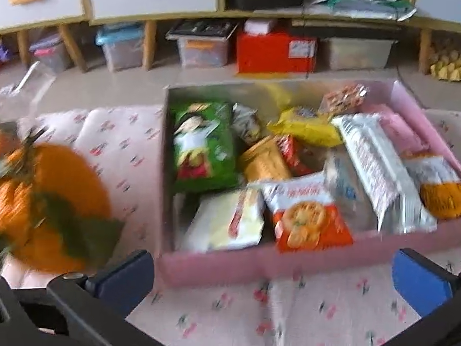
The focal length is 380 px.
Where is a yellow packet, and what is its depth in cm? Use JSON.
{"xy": [310, 124], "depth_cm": 33.0}
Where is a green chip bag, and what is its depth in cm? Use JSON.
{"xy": [201, 146], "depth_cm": 29.5}
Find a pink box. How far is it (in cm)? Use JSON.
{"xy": [219, 269], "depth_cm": 24.1}
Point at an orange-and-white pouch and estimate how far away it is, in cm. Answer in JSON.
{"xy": [446, 186], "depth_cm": 27.3}
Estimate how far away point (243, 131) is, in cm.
34.3
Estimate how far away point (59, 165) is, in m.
0.225
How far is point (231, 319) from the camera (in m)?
0.241
